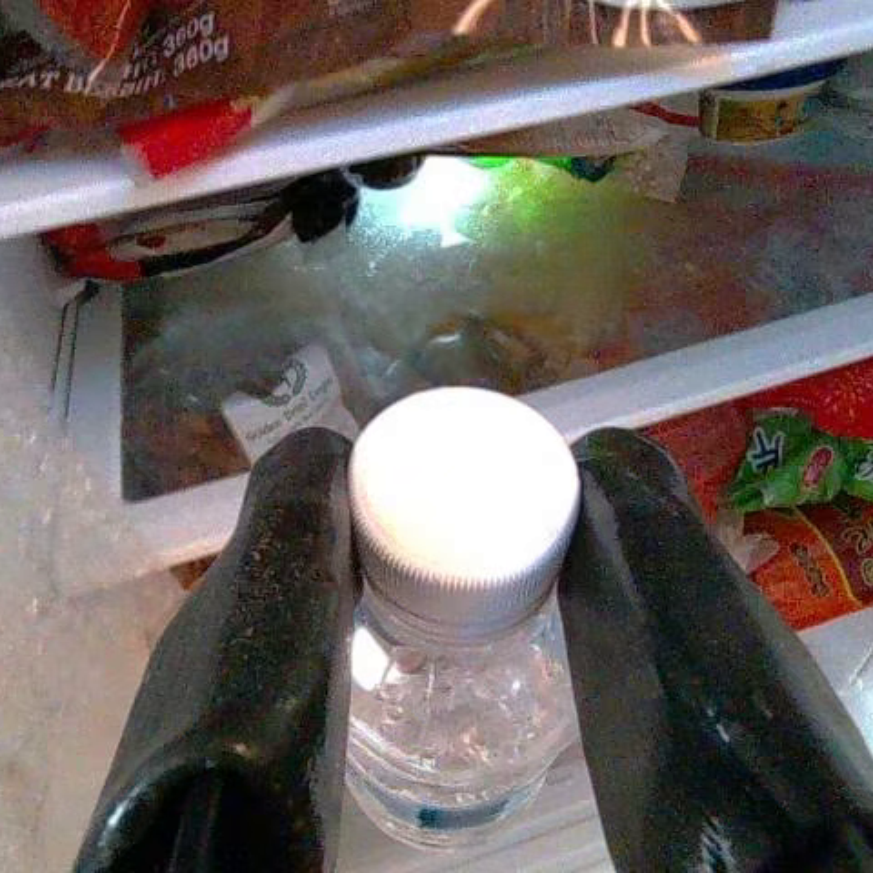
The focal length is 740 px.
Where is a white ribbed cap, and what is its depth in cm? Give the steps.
Location: (462, 481)
Opposite edges: (463, 388), (463, 635)
Apparent size = 635 - 388 = 247 px
Physical size ≈ 3.1 cm
Distance from the camera = focal length × physical size / apparent size = 740 × 3.1 / 247 = 9.3 cm
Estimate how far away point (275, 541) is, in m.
0.072
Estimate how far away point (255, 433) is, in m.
0.417
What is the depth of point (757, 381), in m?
0.377
